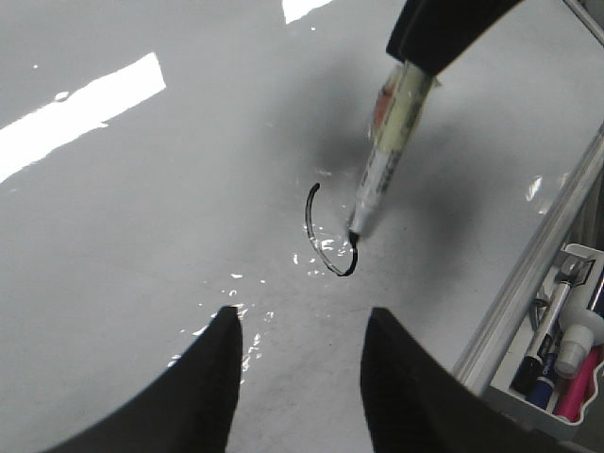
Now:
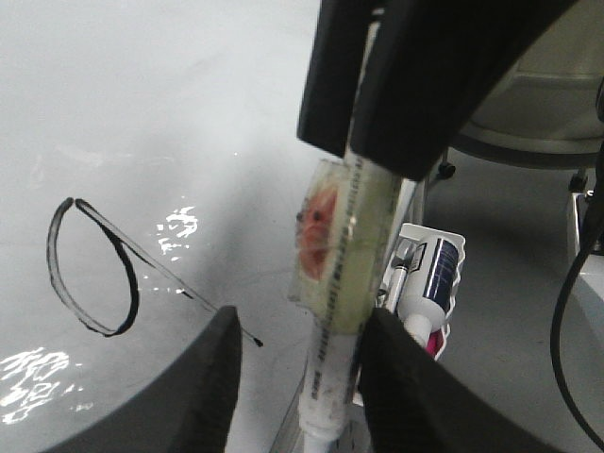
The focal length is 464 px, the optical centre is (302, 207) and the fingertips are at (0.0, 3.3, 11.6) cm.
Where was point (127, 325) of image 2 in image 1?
[350, 271]
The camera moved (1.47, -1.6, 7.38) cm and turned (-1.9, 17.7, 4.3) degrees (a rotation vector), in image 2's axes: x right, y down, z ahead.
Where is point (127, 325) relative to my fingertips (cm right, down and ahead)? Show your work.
Match in image 1: (350, 271)
Lens distortion: small
With the camera's turn undone = (350, 271) rotated by (1.9, -17.7, -4.3) degrees = (210, 258)
Parallax in x = 210 − 127 = 83 px
Pixels from centre = 210 − 302 = -92 px
Depth = (focal length × move right − pixels from centre × move ahead) ÷ parallax = (464 × 1.47 − (-92) × 7.38) ÷ 83 = (682.08 − (-678.96)) ÷ 83 = 1361.04 ÷ 83 = 16.4 cm
Right of the camera = (x − centre x) × depth ÷ focal length = (127 − 302) × 16.4 ÷ 464 = -6.2 cm
Down from the camera = (y − centre y) × depth ÷ focal length = (325 − 207) × 16.4 ÷ 464 = 4.2 cm
From the fingertips = (right, down, depth) − fingertips = (-6.2, 4.2, 16.4) − (0.0, 3.3, 11.6) = (-6.2, 0.9, 4.8) cm
Between the fingers? no
